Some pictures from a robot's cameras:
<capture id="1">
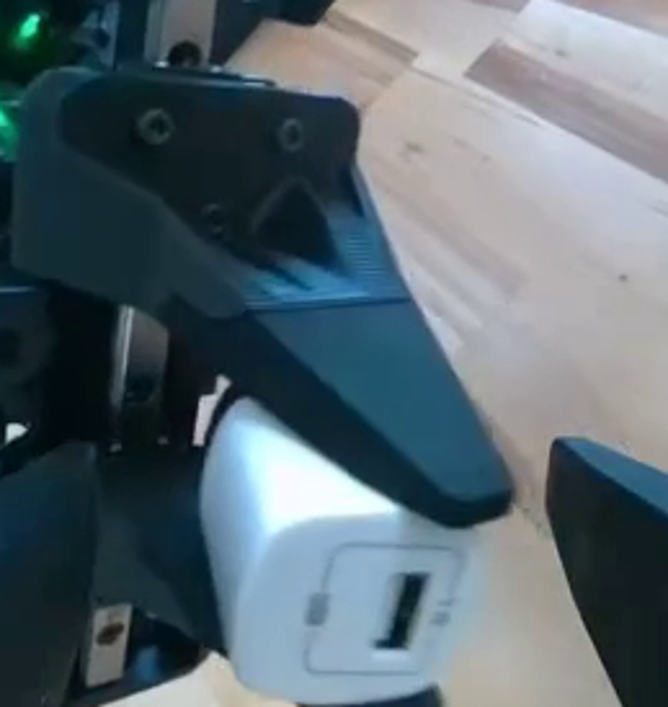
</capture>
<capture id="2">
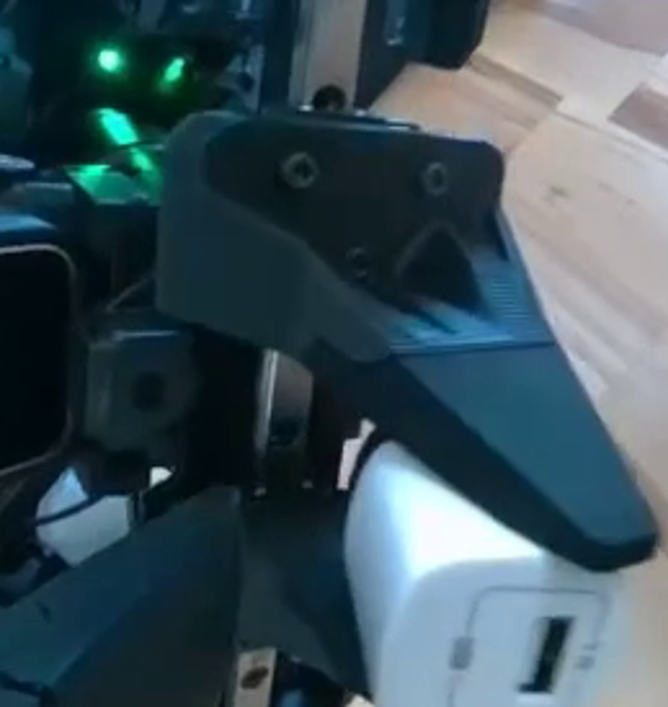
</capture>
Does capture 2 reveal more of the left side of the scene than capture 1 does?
yes

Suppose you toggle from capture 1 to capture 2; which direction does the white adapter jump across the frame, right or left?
right

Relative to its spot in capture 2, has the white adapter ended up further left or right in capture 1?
left

